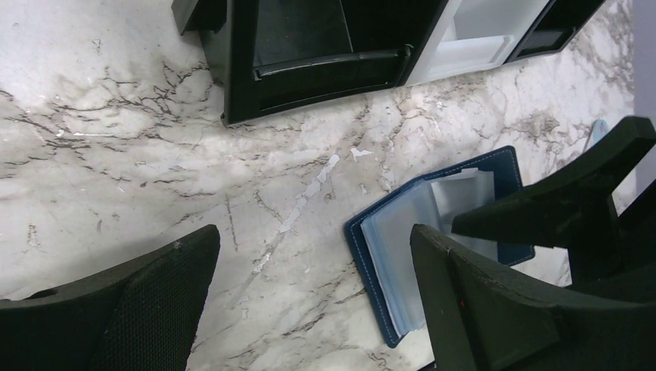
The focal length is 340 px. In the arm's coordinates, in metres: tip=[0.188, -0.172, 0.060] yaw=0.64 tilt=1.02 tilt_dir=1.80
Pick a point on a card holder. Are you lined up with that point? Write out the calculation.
Card holder: at (497, 161)
Spot straight below the gripper: (265, 223)
Error right in the image ~ 0.170 m
Error up in the image ~ 0.041 m
Image right, in the arm's axes = (cos(yaw), sin(yaw)) = (cos(0.64), sin(0.64)) = (0.802, 0.597)
Image up, in the arm's axes = (-sin(yaw), cos(yaw)) = (-0.597, 0.802)
Move = error right * image right + error up * image up = 0.170 * (0.802, 0.597) + 0.041 * (-0.597, 0.802) = (0.112, 0.134) m
Target = tip + move = (0.188, -0.172) + (0.112, 0.134) = (0.300, -0.038) m
Length of the move = sqrt(0.112**2 + 0.134**2) = 0.175 m
Lined up (within 0.02 m)? 0.175 >= 0.02, so no
